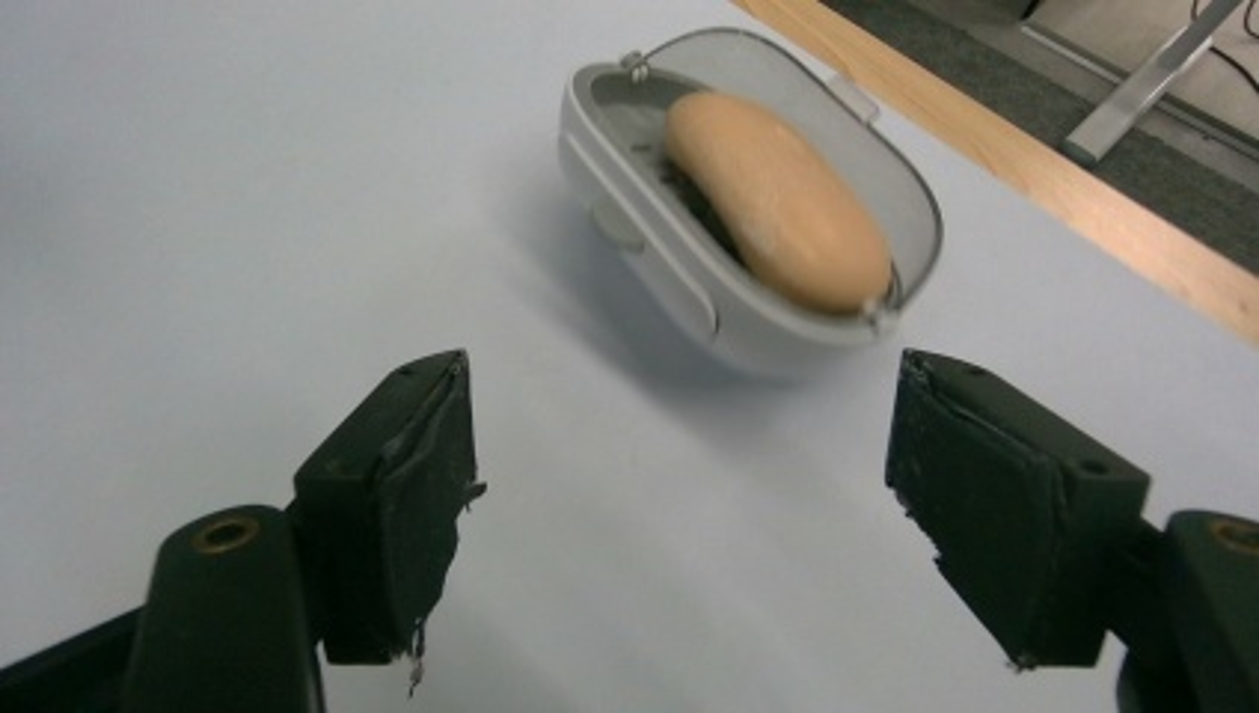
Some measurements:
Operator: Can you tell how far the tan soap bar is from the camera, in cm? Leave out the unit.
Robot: 17.9
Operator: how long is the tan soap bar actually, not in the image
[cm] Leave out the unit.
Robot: 8.4
